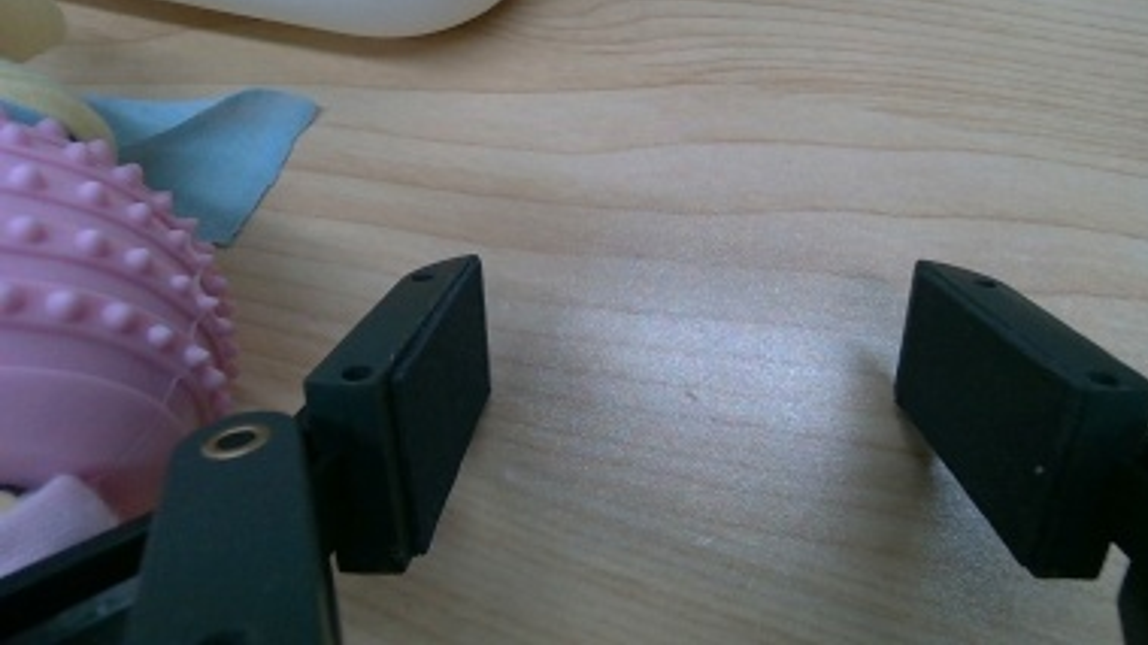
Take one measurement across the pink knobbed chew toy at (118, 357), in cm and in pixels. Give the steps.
Actual span ≈ 4.0 cm
Edges: (118, 165), (118, 513)
Span in the image = 513 − 165 = 348 px
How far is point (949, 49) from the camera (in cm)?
14.2
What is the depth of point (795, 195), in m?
0.123
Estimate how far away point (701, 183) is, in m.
0.124
